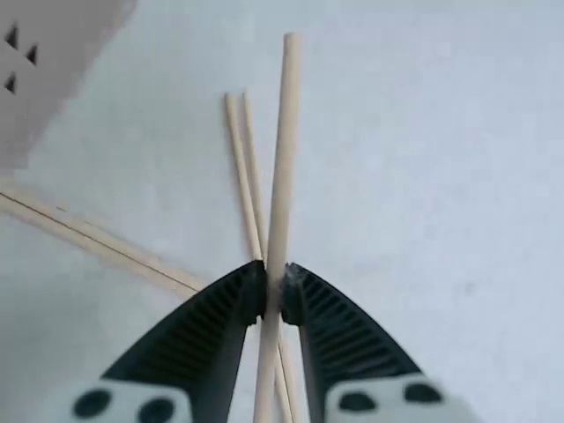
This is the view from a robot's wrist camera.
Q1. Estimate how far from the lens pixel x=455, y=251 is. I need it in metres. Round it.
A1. 0.23 metres.

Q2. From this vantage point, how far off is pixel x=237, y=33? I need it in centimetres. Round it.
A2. 21 centimetres.

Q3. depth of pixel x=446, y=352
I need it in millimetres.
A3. 227 millimetres.

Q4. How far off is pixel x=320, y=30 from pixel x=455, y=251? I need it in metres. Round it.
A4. 0.14 metres.

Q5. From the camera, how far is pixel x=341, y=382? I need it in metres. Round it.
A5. 0.08 metres.

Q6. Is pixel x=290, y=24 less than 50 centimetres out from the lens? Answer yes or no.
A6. Yes.

